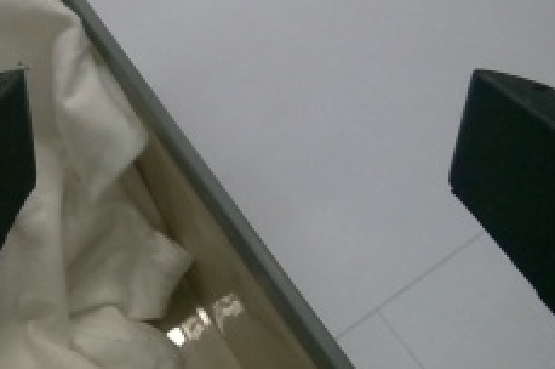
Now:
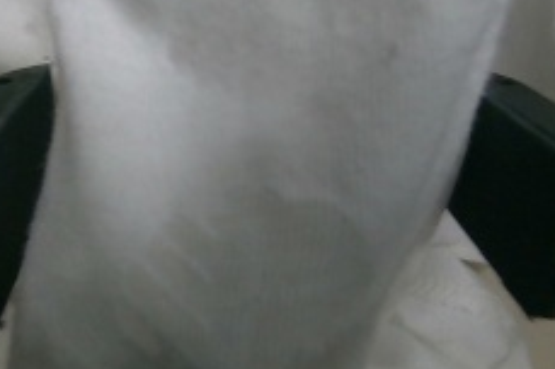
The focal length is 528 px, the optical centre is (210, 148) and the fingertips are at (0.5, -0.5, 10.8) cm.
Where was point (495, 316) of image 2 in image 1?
[143, 343]
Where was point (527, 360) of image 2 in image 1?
out of view
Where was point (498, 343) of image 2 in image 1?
[149, 360]
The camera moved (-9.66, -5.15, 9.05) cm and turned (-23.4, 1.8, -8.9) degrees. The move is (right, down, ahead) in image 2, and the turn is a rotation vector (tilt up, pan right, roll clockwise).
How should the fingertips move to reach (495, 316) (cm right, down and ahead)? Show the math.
Same point in image 1: (143, 343)
Lens distortion: small
Corrected for the turn = (143, 343) rotated by (23.4, -1.8, 8.9) degrees = (119, 107)
Disparity in x = 119 - 495 = -376 px
Pixels from centre = 119 - 210 = -91 px
Depth = (focal length * move right - pixels from centre * move ahead) / disparity = (528 * (-9.66) - (-91) * 9.05) / (-376) = (-5100.48 - (-823.55)) / (-376) = -4276.93 / (-376) = 11.4 cm
Right of the camera = (x - centre x) * depth / focal length = (495 - 210) * 11.4 / 528 = 6.2 cm
Down from the camera = (y - centre y) * depth / focal length = (316 - 148) * 11.4 / 528 = 3.6 cm
Offset = (right, down, depth) - fingertips = (6.2, 3.6, 11.4) - (0.5, -0.5, 10.8) = (5.7, 4.1, 0.6) cm
Is that point where the fingertips would close? no
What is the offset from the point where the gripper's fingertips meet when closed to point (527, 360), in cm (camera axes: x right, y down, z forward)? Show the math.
Same point in image 1: out of view, so can't triangulate
Estimated depth ~ 11.7 cm
Right of the camera = (x - centre x) * depth / focal length = (527 - 210) * 11.7 / 528 = 7.0 cm
Down from the camera = (y - centre y) * depth / focal length = (360 - 148) * 11.7 / 528 = 4.7 cm
Offset = (right, down, depth) - fingertips = (7.0, 4.7, 11.7) - (0.5, -0.5, 10.8) = (6.5, 5.2, 0.9) cm
Is that point where the fingertips would close? no
